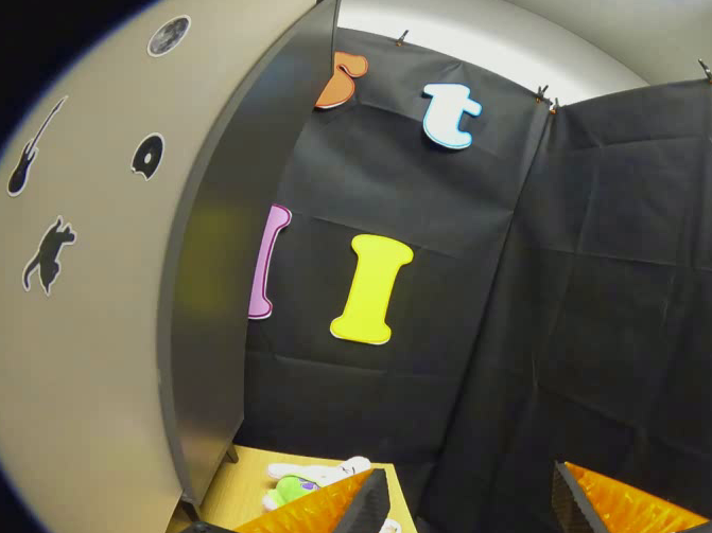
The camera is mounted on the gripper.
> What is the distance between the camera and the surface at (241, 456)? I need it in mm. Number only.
636
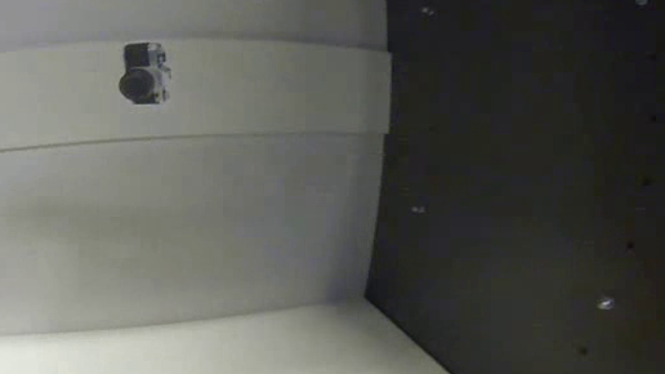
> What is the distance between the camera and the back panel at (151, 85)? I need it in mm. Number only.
248
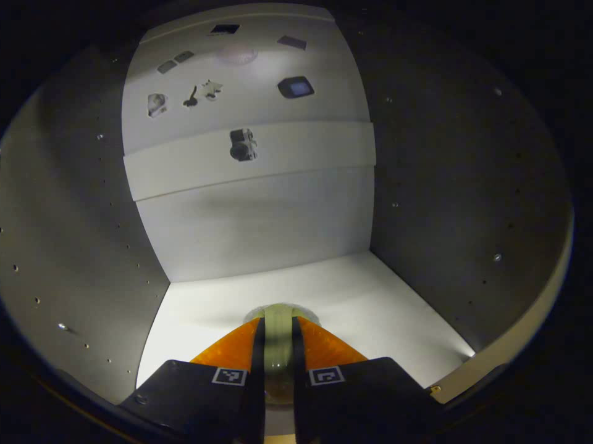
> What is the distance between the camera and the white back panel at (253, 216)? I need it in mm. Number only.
269
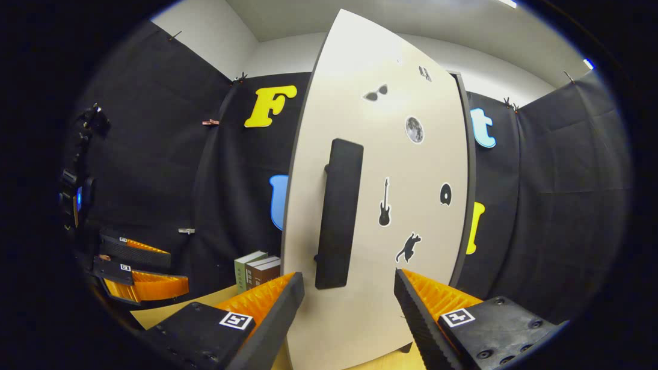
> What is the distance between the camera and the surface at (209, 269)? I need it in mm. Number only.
951
